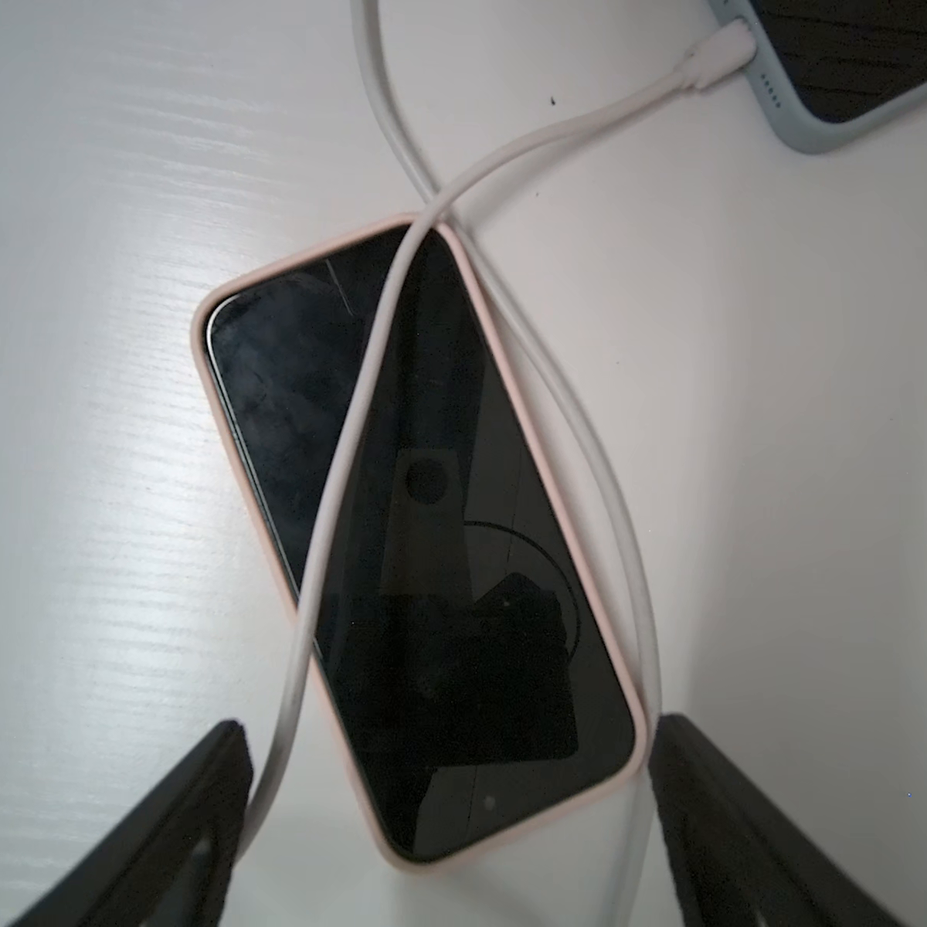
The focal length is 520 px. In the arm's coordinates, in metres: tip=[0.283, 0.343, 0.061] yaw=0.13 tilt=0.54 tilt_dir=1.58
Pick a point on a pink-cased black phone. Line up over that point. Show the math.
Pink-cased black phone: pixel (460, 561)
Spot straight below the gripper: (447, 669)
Offset right in the image ≈ 0.004 m
Offset up in the image ≈ 0.027 m
Image right, in the arm's axes = (cos(yaw), sin(yaw)) = (cos(0.13), sin(0.13)) = (0.992, 0.130)
Image up, in the arm's axes = (-sin(yaw), cos(yaw)) = (-0.130, 0.992)
Move = offset right * image right + offset up * image up = 0.004 * (0.992, 0.130) + 0.027 * (-0.130, 0.992) = (0.000, 0.027) m
New position = tip + move = (0.283, 0.343) + (0.000, 0.027) = (0.283, 0.370) m
Length of the move = sqrt(0.000^2 + 0.027^2) = 0.027 m
Lined up before the move (within 0.02 m)? 0.027 >= 0.02, so no
